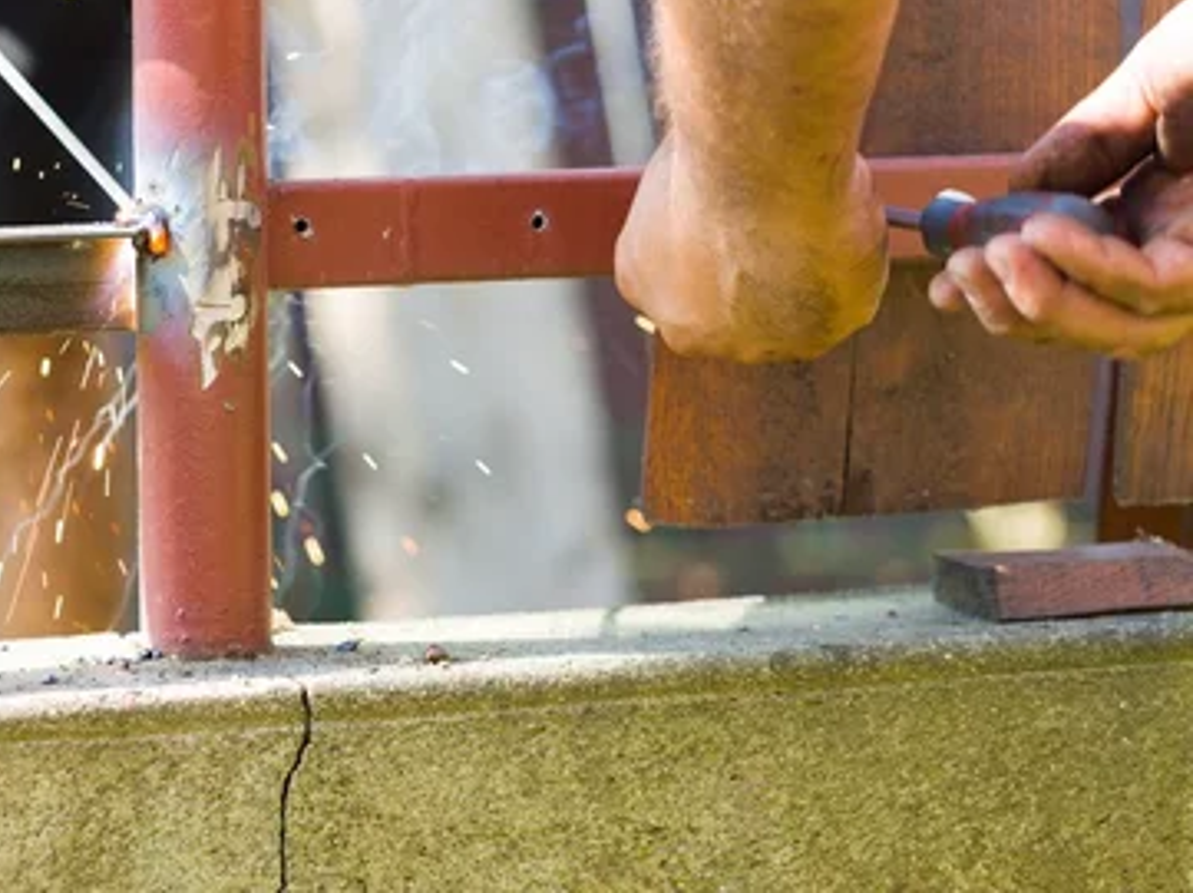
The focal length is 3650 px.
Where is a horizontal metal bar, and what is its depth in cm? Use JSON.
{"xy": [513, 223], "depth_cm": 149.2}
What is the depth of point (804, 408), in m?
1.60
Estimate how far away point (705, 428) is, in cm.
159.4
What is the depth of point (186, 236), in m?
1.42
